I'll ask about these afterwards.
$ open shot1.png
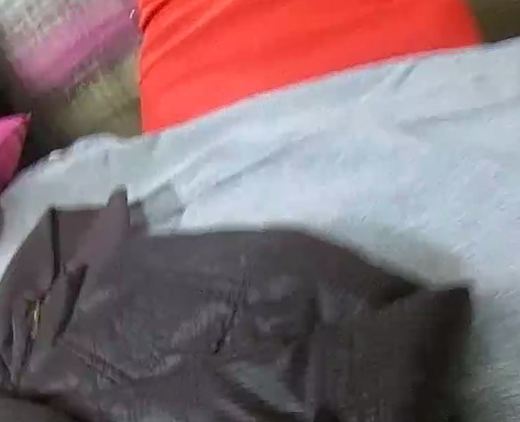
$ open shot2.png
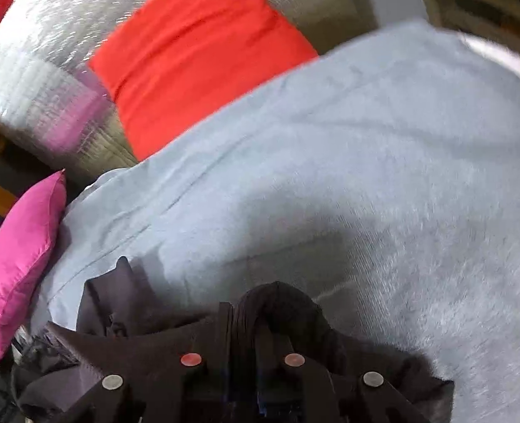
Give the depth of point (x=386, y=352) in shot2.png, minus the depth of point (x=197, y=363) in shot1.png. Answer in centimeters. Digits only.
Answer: -7.0
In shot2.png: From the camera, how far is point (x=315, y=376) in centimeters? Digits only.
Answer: 6.6
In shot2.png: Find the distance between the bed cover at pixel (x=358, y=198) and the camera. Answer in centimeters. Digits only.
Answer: 17.8
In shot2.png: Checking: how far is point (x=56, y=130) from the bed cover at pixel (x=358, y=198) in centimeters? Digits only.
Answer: 81.7
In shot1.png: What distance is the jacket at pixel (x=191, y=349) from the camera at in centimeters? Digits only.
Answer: 19.1
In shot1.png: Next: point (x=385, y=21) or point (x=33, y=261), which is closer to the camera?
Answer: point (x=33, y=261)
